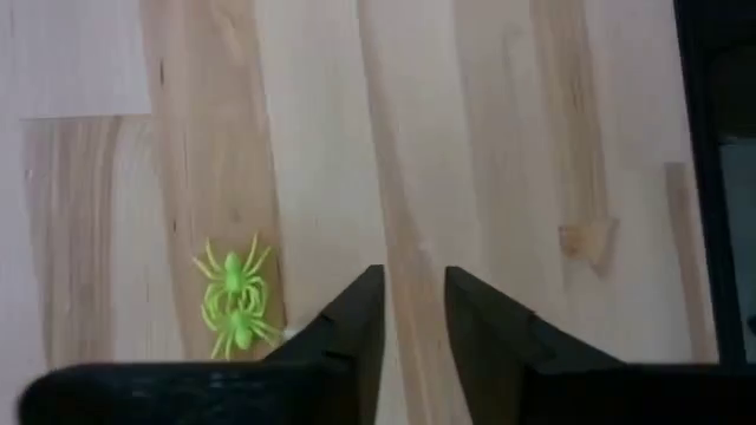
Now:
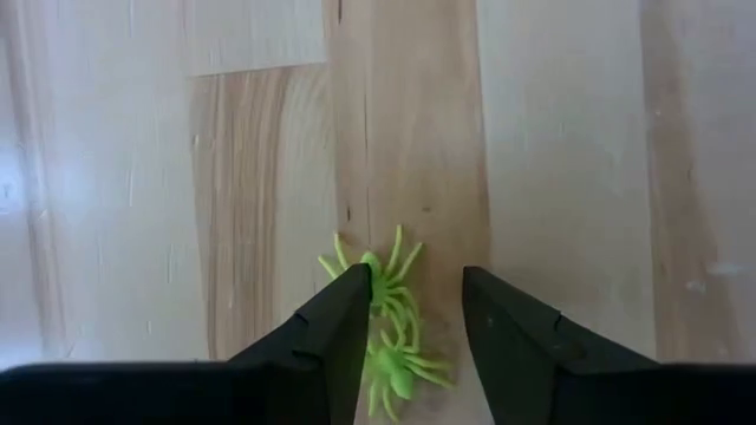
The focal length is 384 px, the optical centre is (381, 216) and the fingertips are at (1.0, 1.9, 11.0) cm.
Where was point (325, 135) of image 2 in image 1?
[153, 168]
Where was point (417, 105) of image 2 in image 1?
[224, 147]
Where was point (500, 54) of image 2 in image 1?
[282, 115]
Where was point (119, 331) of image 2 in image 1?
out of view
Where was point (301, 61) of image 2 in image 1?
[130, 112]
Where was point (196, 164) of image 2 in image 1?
[30, 192]
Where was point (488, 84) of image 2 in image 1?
[275, 134]
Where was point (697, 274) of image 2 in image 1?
[412, 250]
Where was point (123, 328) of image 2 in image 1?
out of view
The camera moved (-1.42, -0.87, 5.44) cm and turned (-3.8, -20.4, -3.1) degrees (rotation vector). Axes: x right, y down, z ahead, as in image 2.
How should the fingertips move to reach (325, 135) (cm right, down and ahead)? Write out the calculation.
In image 1: (153, 168)
Lens distortion: small, but the point shifts too little to triangulate reliably
Depth: about 11.0 cm
Right of the camera = (x - centre x) * depth / focal length = (325 - 381) * 11.0 / 384 = -1.6 cm
Down from the camera = (y - centre y) * depth / focal length = (135 - 216) * 11.0 / 384 = -2.3 cm
From the fingertips = (right, down, depth) - fingertips = (-1.6, -2.3, 11.0) - (1.0, 1.9, 11.0) = (-2.6, -4.2, 0.0) cm
Between the fingers? no
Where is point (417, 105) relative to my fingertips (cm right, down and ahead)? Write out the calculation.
In image 1: (224, 147)
Lens distortion: small
Without the rotation = (224, 147) rotated by (3.8, 20.4, 3.1) degrees = (372, 122)
Parallax in x = 372 - 417 = -45 px
Pixels from centre = 372 - 381 = -9 px
Depth = (focal length * move right - pixels from centre * move ahead) / parallax = (384 * (-1.42) - (-9) * 5.44) / (-45) = (-545.28 - (-48.96)) / (-45) = -496.32 / (-45) = 11.0 cm
Right of the camera = (x - centre x) * depth / focal length = (417 - 381) * 11.0 / 384 = 1.0 cm
Down from the camera = (y - centre y) * depth / focal length = (105 - 216) * 11.0 / 384 = -3.2 cm
From the fingertips = (right, down, depth) - fingertips = (1.0, -3.2, 11.0) - (1.0, 1.9, 11.0) = (0.0, -5.1, 0.0) cm
Between the fingers? no
